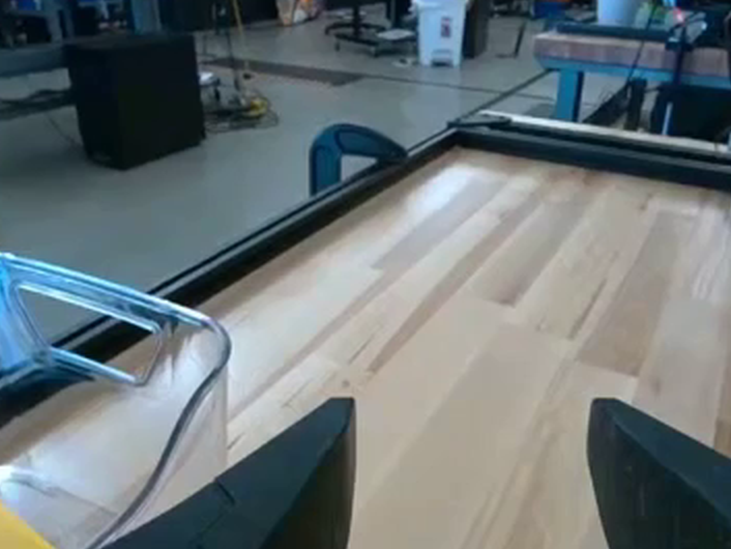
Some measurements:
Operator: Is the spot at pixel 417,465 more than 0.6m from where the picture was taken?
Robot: No.
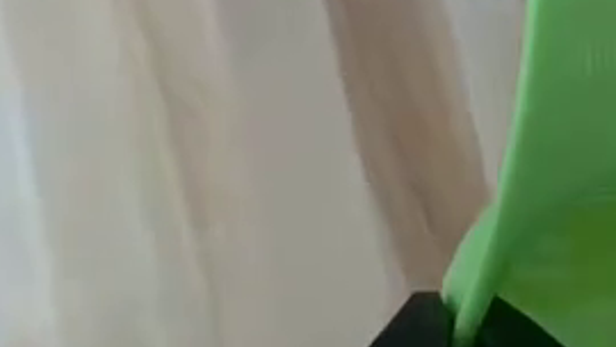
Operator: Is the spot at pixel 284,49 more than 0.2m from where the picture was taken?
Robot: Yes.
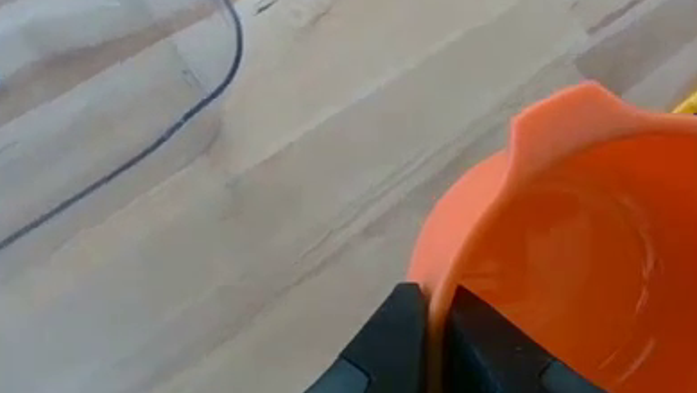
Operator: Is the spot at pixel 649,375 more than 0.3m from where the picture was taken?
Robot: No.
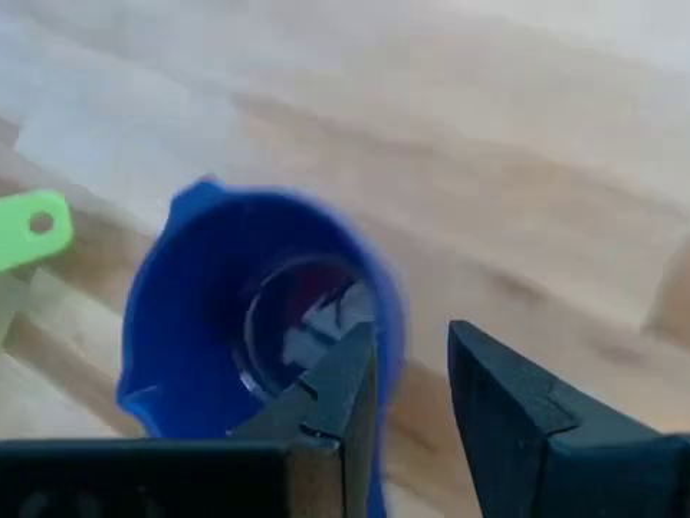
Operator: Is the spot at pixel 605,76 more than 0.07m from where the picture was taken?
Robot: Yes.
